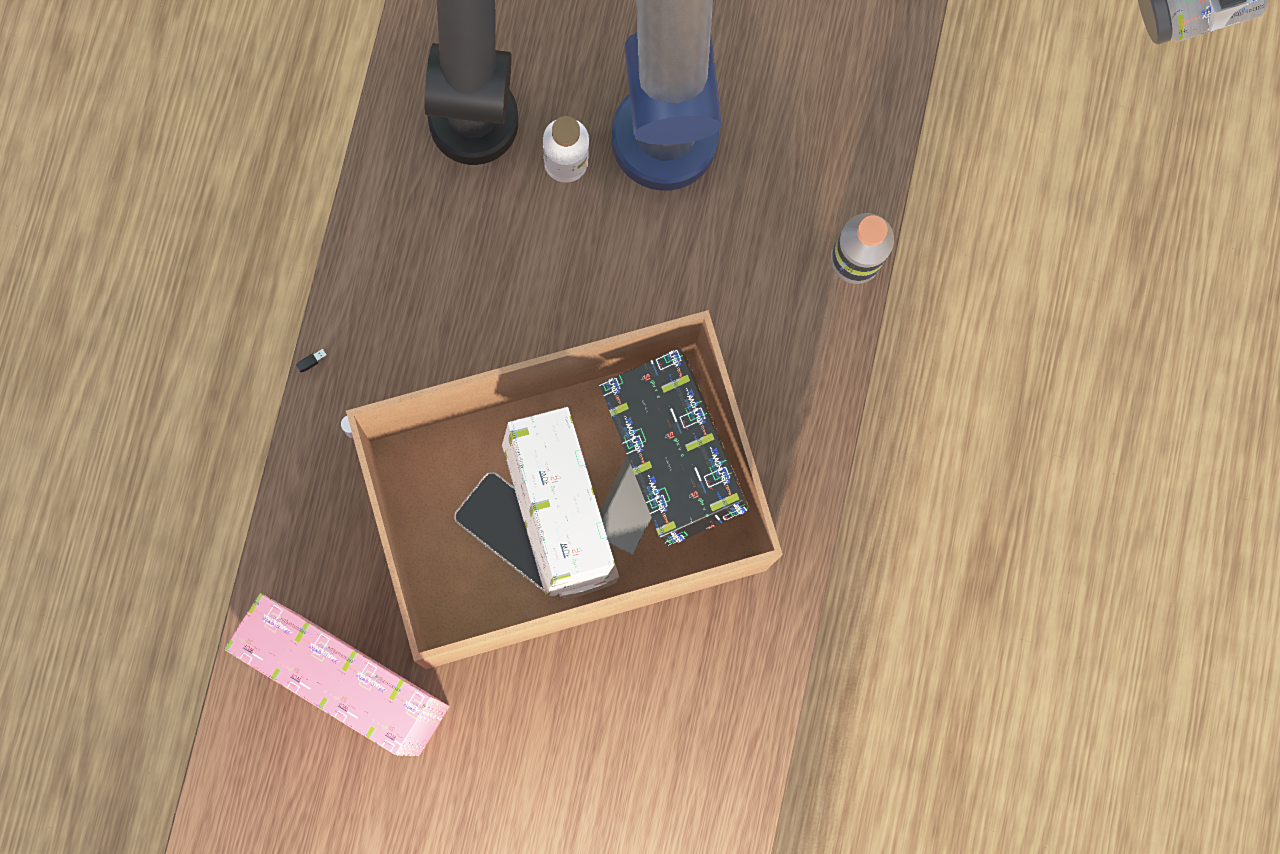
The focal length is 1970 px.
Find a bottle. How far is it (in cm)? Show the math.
Pixel: (862, 248)
Edges: (839, 235), (884, 261)
Apparent size = √((884 - 839)² + (261 - 235)²) = 52 px
Real size ≈ 5.5 cm
Distance = focal length · real size / apparent size = 1970 · 5.5 / 52 = 208.4 cm
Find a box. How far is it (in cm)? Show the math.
Pixel: (336, 677)
Edges: (318, 707), (354, 649)
Apparent size = √((354 - 318)² + (707 - 649)²) = 68 px
Real size ≈ 6.2 cm
Distance = focal length · real size / apparent size = 1970 · 6.2 / 68 = 179.6 cm
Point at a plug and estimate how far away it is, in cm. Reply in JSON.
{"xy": [310, 361], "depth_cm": 214.2}
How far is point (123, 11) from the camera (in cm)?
308.5
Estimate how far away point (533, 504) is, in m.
1.92
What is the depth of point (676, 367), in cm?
199.3
